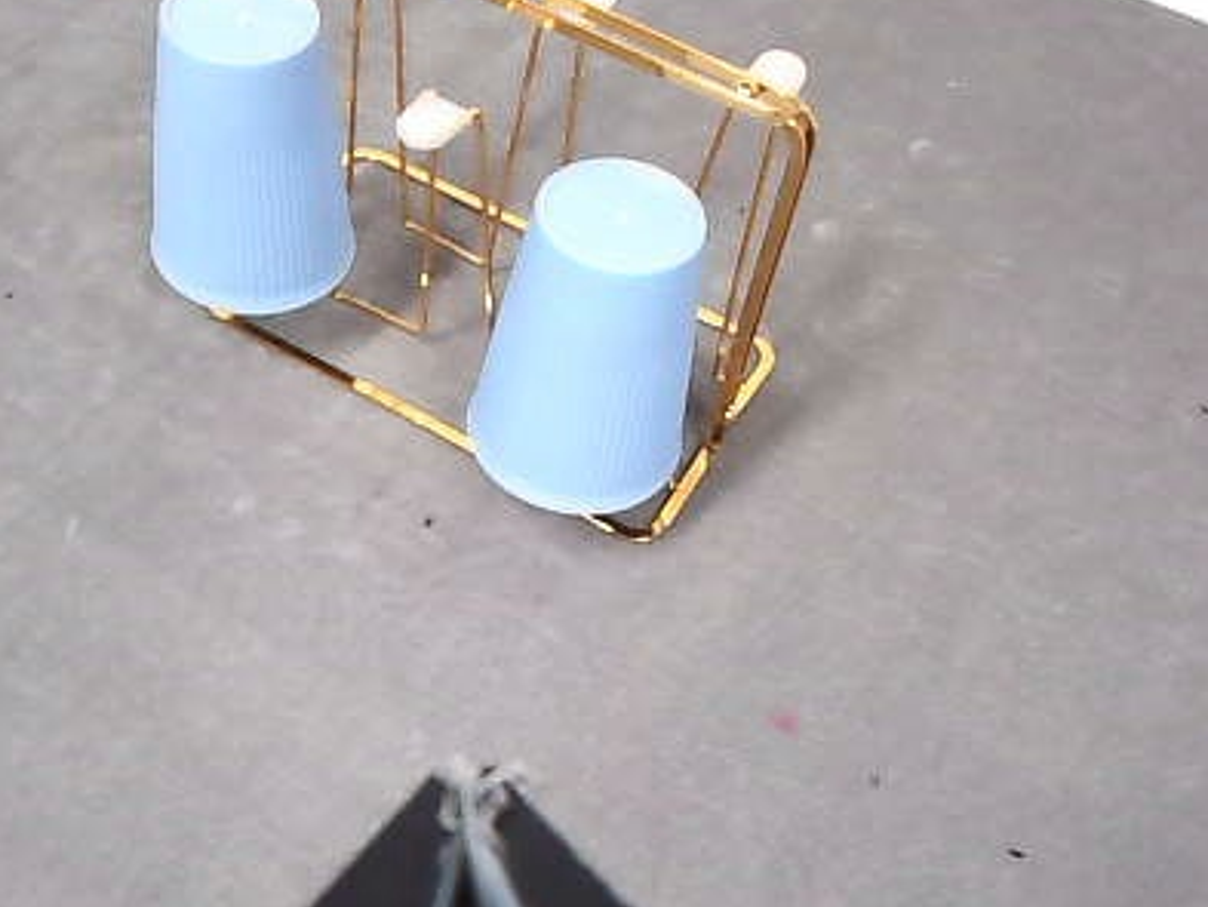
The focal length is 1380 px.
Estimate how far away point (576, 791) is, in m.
0.491
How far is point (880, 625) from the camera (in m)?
0.536
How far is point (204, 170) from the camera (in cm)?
47.2
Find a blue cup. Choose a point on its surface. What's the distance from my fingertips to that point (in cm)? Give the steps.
Where the fingertips would meet: at (478, 807), depth ≈ 13.4 cm
Blue cup: at (253, 222), depth ≈ 48.6 cm
Ahead = object depth - fingertip depth = 48.6 - 13.4 = 35.2 cm
Right of the fingertips ≈ -7.9 cm
Down from the fingertips ≈ -13.7 cm
Distance = √(ahead² + right² + down²) = √(35.2² + (-7.9)² + (-13.7)²) = 38.6 cm
